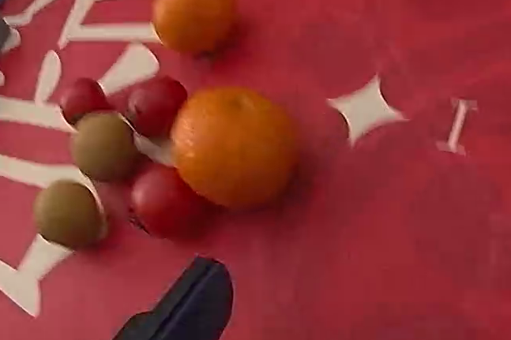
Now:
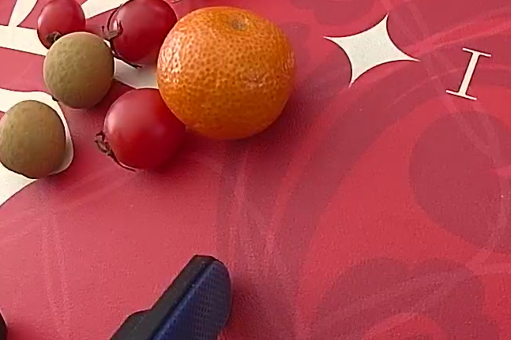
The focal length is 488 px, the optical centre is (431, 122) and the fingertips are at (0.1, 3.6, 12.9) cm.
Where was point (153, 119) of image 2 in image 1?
[174, 192]
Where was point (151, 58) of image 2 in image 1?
[167, 135]
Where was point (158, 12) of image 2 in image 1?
[169, 91]
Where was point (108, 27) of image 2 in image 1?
[126, 107]
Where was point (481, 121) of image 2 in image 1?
[470, 173]
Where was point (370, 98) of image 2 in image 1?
[368, 158]
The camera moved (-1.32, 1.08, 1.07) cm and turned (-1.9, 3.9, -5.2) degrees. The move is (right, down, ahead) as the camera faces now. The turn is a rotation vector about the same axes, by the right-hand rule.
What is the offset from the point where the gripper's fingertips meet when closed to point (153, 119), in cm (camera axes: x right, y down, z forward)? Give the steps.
Same point in image 1: (174, 192)
Lens distortion: too large to triangulate
Depth by eye ≈ 11.7 cm
Right of the camera ≈ -7.5 cm
Down from the camera ≈ -0.1 cm
Offset = (right, down, depth) − fingertips = (-7.5, -0.1, 11.7) − (0.1, 3.6, 12.9) = (-7.6, -3.7, -1.2) cm
If I closed now, would that point be between the fingertips? no
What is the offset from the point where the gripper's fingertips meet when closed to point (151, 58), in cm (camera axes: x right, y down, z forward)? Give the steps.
Same point in image 1: (167, 135)
Lens distortion: too large to triangulate
Depth by eye ≈ 14.2 cm
Right of the camera ≈ -9.3 cm
Down from the camera ≈ -2.1 cm
Offset = (right, down, depth) − fingertips = (-9.3, -2.1, 14.2) − (0.1, 3.6, 12.9) = (-9.4, -5.7, 1.3) cm
If I closed now, would that point be between the fingertips? no
